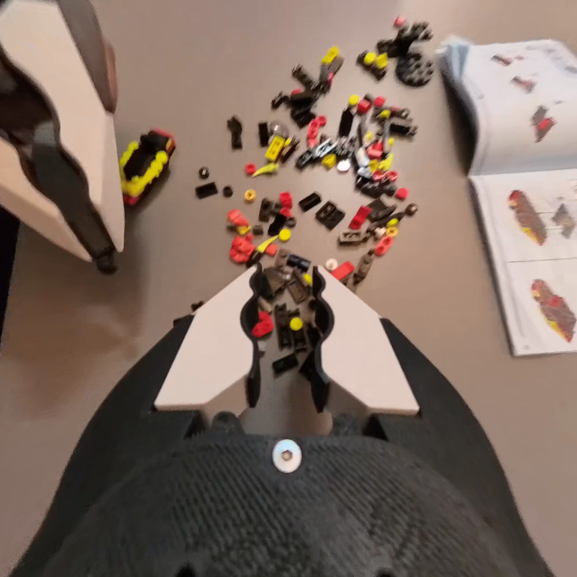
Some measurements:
The open instruction booklet at x=515, y=156 sits 7.1 in from the camera.
Seen from the camera, the spot at pixel x=128, y=74 lies at a depth of 8.5 in.
A straight line from the spot at pixel x=24, y=440 to the open instruction booklet at x=515, y=156 would be 15.4 in long.
The image puts the spot at pixel x=394, y=178 at a depth of 7.3 in.
Seen from the camera, the spot at pixel x=24, y=440 lies at a depth of 6.1 in.
From where the picture was taken, the spot at pixel x=428, y=345 is about 6.4 in away.
